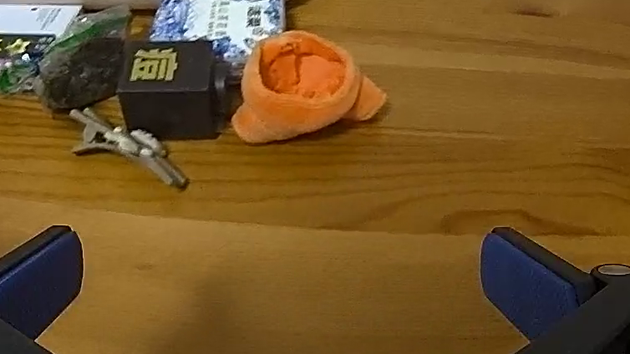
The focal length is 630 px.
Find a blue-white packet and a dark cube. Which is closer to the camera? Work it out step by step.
Blue-white packet: at (222, 19), depth ~ 28.4 cm
Dark cube: at (168, 91), depth ~ 24.1 cm
Depths: 24.1 < 28.4
Closer to the camera: dark cube
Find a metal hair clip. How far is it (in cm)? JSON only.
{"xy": [128, 145], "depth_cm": 24.0}
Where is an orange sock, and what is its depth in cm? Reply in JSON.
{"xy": [302, 87], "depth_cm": 26.1}
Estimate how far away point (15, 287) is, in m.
0.096
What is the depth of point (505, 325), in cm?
19.9
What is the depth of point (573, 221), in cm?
22.9
